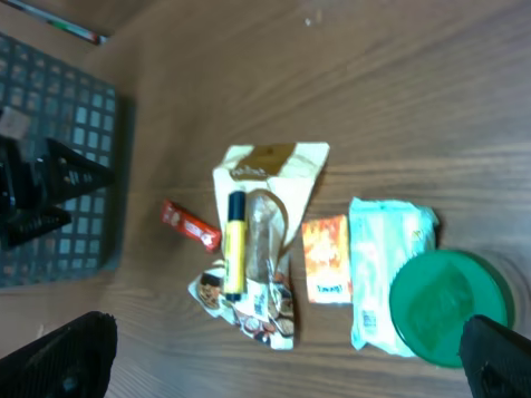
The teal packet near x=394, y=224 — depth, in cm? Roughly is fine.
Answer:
About 28 centimetres from the camera.
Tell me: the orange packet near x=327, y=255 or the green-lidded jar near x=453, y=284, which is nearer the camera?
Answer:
Closer: the green-lidded jar
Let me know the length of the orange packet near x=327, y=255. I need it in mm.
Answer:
Probably 75 millimetres.
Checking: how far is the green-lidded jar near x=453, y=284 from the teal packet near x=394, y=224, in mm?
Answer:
It comes to 88 millimetres.
